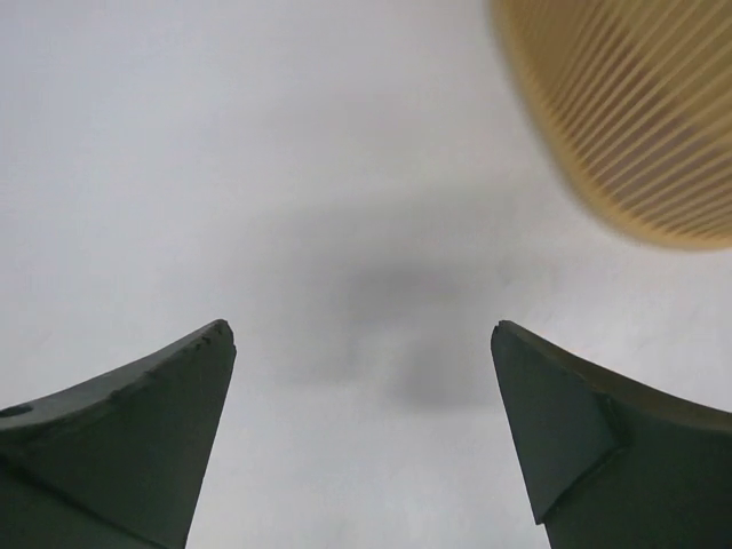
Which of the point at (212, 168) and the point at (541, 495) is at the greater distance from the camera? Use a full sentence.
Of the point at (212, 168) and the point at (541, 495), the one with the larger depth is the point at (212, 168).
Which of the point at (577, 100) and the point at (286, 49) is at the greater distance from the camera? Use a full sentence.
Of the point at (577, 100) and the point at (286, 49), the one with the larger depth is the point at (286, 49).
How far does the point at (442, 260) lie from the point of view of this shot? Roughly is fine. Use a full sentence.
The distance between the lens and the point at (442, 260) is 0.27 meters.
What depth would a depth sensor at the camera report for the point at (461, 46)? Roughly is fine. Use a full sentence.
Measured from the camera, the point at (461, 46) is 0.28 meters away.
How far away from the viewer does the point at (347, 265) sit? Roughly is fine. Use a full sentence.
The camera sees the point at (347, 265) at a depth of 0.28 meters.
The point at (347, 265) to the point at (461, 46), how far? Roughly is fine. Use a full sentence.
The point at (347, 265) and the point at (461, 46) are 0.16 meters apart.
Between the point at (286, 49) and the point at (577, 100), how far is it? Roughly is fine. Use a full sentence.
A straight line from the point at (577, 100) to the point at (286, 49) would be 0.19 meters long.
